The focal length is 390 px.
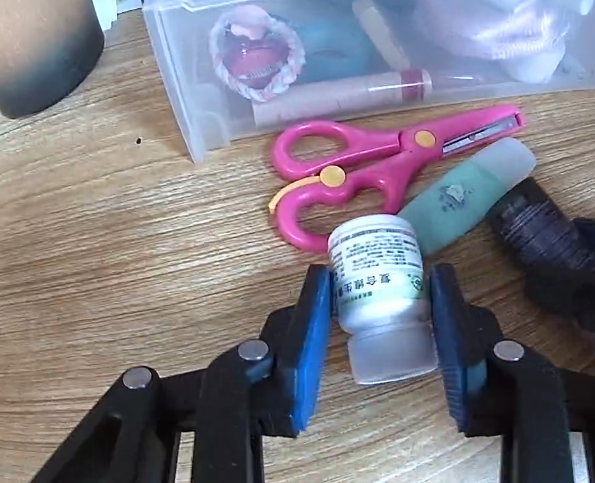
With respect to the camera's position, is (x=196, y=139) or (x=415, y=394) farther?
(x=196, y=139)

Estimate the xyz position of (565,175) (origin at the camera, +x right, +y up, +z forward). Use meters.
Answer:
(0.128, 0.029, 0.154)

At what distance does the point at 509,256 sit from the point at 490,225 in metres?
0.015

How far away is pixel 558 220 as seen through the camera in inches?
4.53

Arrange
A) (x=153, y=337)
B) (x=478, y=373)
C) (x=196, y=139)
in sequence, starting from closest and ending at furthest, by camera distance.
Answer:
1. (x=478, y=373)
2. (x=153, y=337)
3. (x=196, y=139)

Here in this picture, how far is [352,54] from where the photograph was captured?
13.6cm

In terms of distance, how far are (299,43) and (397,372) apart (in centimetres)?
11.3

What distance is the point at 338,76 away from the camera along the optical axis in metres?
0.147

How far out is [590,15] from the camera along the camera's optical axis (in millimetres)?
125

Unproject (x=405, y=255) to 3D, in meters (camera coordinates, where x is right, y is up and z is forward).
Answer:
(0.032, -0.005, 0.116)

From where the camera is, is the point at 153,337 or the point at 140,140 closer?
the point at 153,337

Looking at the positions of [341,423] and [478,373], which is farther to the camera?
[341,423]

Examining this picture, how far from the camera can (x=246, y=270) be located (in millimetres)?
145

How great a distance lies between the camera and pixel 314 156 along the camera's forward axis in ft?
0.538

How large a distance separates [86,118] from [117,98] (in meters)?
0.021

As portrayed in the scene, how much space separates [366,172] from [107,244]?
11.3 centimetres

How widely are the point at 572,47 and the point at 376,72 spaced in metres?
0.112

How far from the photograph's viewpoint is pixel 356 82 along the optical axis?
0.152 meters

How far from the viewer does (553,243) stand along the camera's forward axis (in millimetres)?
113

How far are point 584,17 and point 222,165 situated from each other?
187mm

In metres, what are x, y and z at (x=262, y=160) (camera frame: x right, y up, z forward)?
(-0.016, 0.035, 0.167)

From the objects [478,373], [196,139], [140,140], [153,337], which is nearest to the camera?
[478,373]

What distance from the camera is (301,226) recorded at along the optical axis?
0.492 ft
